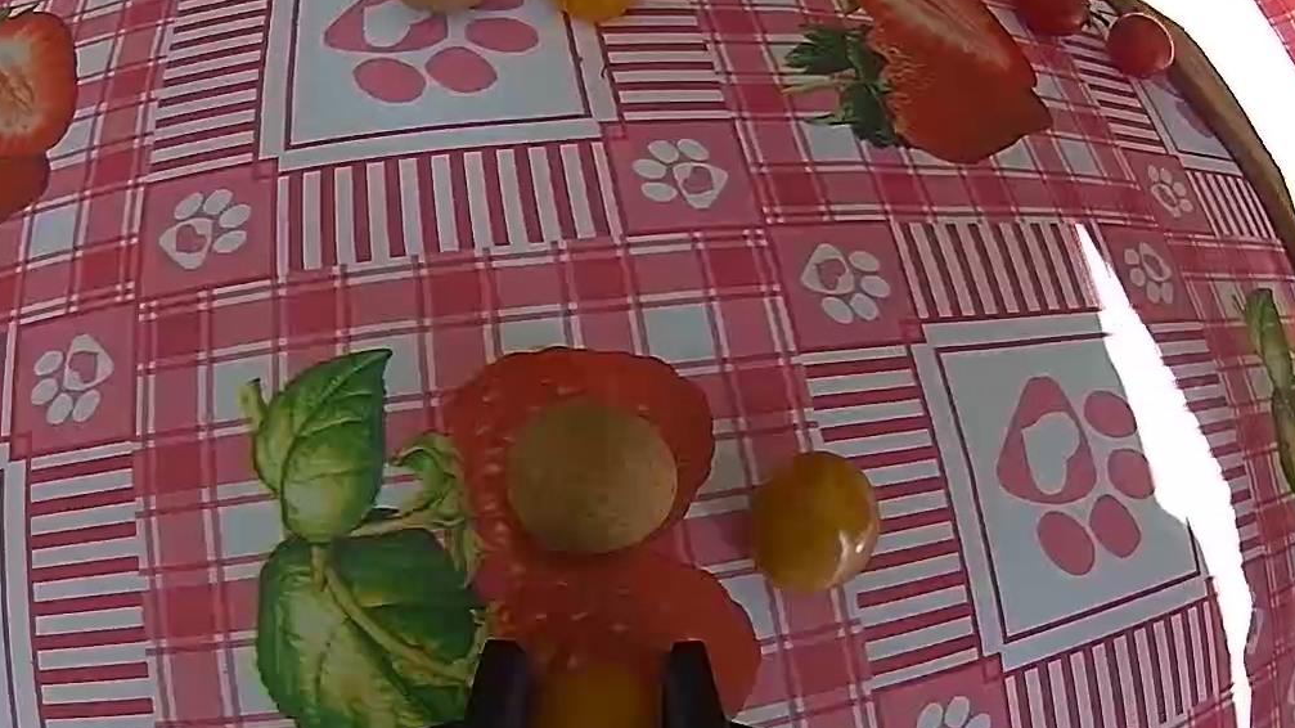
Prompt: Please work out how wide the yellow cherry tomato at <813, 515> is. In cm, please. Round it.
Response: around 2 cm

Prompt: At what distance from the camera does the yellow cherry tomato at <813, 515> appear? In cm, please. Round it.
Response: around 12 cm

